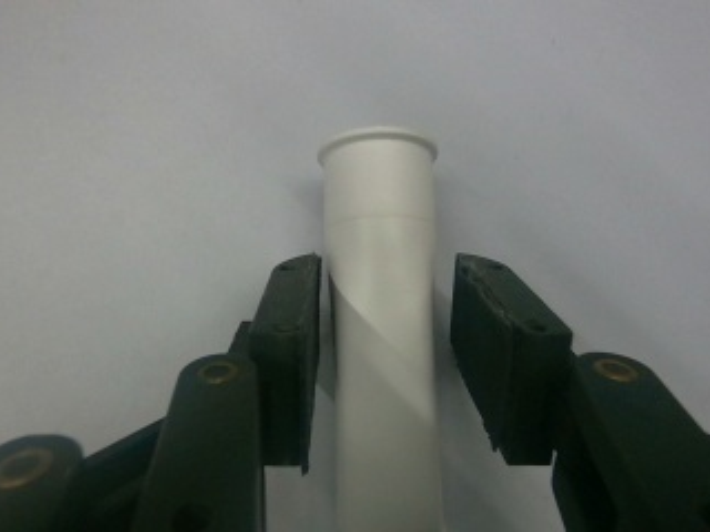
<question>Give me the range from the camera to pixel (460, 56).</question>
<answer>The range from the camera to pixel (460, 56) is 12.4 cm.</answer>
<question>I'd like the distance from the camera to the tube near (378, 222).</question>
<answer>Measured from the camera, the tube near (378, 222) is 8.0 cm away.</answer>
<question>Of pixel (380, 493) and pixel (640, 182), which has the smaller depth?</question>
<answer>Comparing how far pixel (380, 493) and pixel (640, 182) are from the camera, the nearer is pixel (380, 493).</answer>
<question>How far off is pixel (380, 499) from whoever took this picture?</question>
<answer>Looking through the camera, pixel (380, 499) is about 8.1 cm away.</answer>
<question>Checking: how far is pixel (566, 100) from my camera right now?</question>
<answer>Seen from the camera, pixel (566, 100) lies at a depth of 12.2 cm.</answer>
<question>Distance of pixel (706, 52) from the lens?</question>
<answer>Pixel (706, 52) is at a depth of 12.5 cm.</answer>
